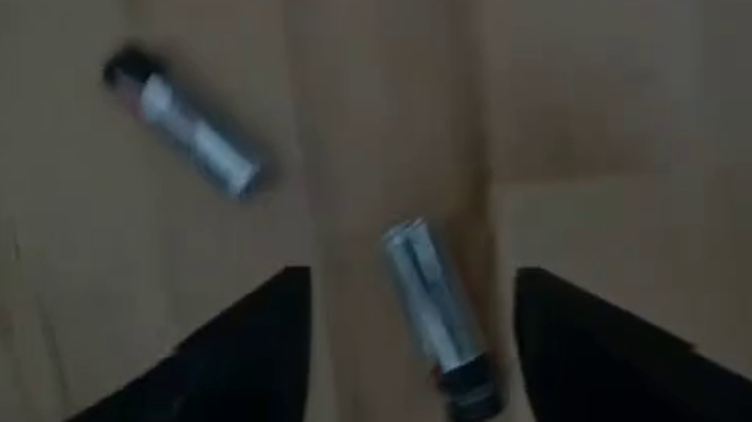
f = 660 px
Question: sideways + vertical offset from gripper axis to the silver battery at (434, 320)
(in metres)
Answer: 0.007 metres to the right, 0.025 metres down.

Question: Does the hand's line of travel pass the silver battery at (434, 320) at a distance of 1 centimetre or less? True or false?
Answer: False.

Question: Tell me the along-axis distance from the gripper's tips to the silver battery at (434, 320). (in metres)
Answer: 0.027 metres.

